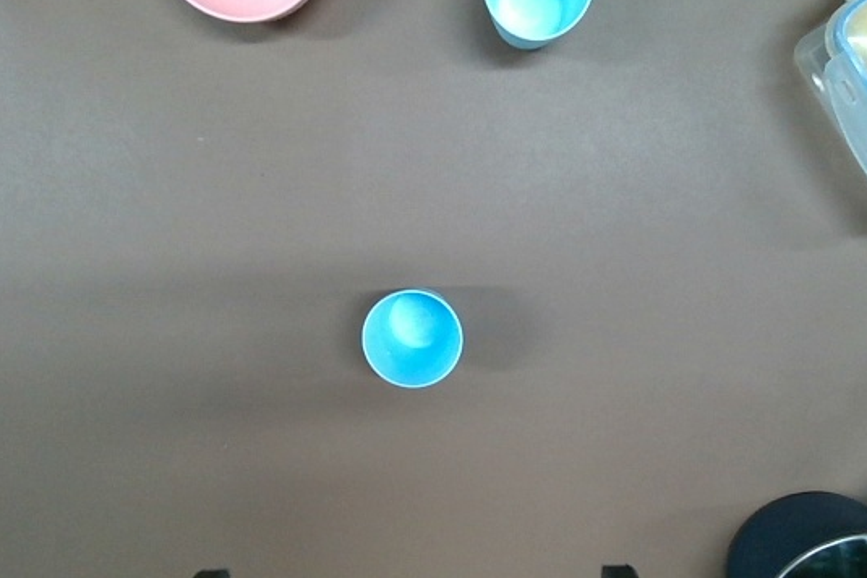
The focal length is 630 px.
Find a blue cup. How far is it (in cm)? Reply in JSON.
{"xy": [412, 329], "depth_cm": 55.3}
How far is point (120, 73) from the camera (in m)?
0.52
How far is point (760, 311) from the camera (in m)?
0.55
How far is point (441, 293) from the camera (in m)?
0.56
